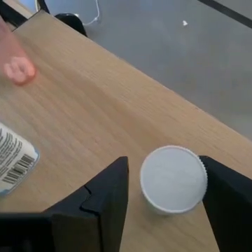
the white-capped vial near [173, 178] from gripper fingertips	0.9 inches
